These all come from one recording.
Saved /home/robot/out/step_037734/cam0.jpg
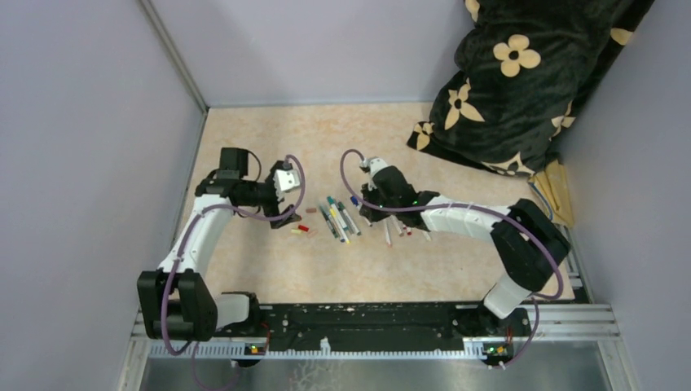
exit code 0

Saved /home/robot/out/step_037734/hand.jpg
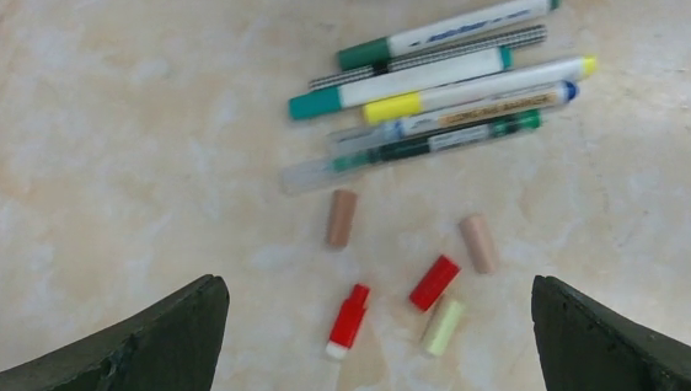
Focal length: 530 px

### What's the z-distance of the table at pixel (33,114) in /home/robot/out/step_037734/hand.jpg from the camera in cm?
34.2 centimetres

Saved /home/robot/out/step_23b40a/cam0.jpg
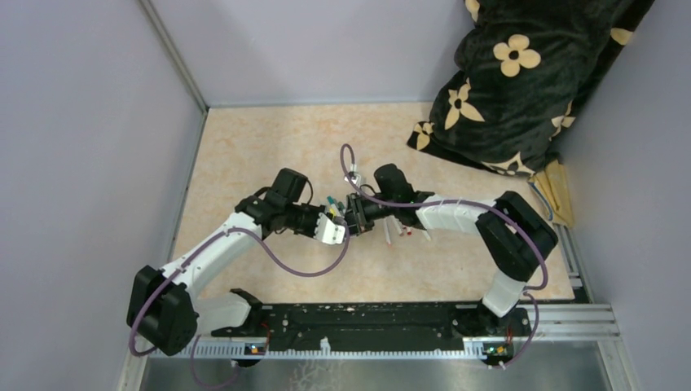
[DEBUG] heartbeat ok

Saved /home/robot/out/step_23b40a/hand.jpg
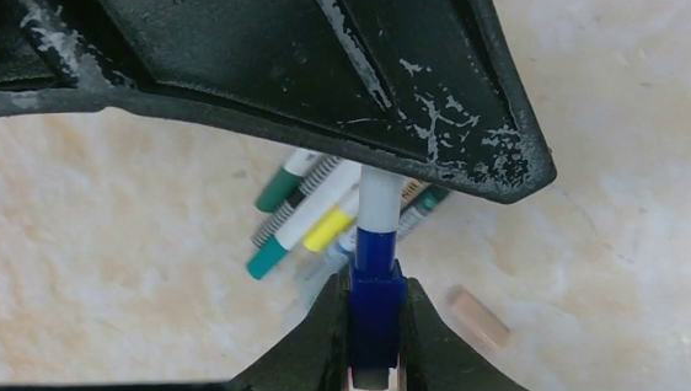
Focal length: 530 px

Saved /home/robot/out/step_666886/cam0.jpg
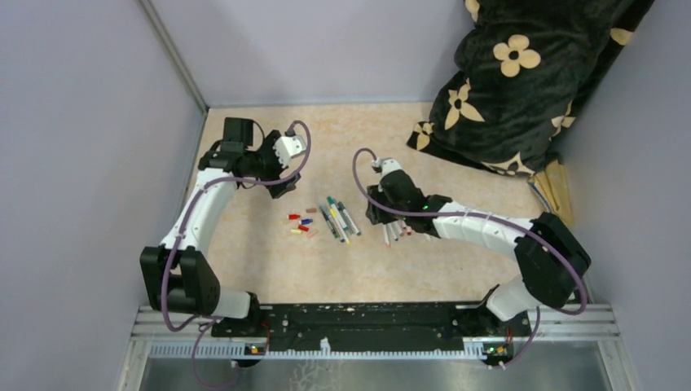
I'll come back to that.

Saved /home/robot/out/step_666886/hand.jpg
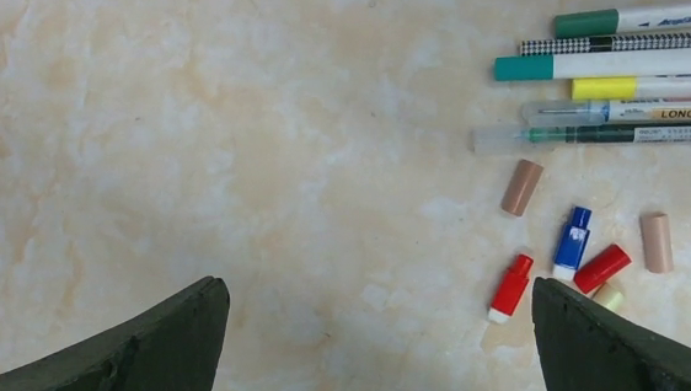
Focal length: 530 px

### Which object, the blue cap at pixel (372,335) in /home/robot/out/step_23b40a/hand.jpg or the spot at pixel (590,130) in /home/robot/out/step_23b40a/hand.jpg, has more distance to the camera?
the spot at pixel (590,130) in /home/robot/out/step_23b40a/hand.jpg

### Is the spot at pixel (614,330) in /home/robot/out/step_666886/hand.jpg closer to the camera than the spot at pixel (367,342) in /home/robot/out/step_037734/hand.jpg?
yep

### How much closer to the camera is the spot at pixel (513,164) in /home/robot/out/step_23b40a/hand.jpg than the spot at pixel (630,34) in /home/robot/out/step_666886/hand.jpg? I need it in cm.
17.2 centimetres

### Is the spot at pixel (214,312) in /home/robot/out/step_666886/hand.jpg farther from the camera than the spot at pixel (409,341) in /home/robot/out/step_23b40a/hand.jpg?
yep

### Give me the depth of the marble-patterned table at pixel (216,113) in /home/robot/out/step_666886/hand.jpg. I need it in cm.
34.6 centimetres

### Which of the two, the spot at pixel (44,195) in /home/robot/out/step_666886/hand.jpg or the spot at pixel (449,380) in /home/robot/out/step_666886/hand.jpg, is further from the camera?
the spot at pixel (44,195) in /home/robot/out/step_666886/hand.jpg

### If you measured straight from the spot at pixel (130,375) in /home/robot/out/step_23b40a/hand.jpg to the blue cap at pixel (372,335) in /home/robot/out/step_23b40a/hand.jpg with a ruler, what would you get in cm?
32.6 centimetres

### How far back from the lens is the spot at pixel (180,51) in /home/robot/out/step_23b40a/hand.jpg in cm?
9.2 centimetres

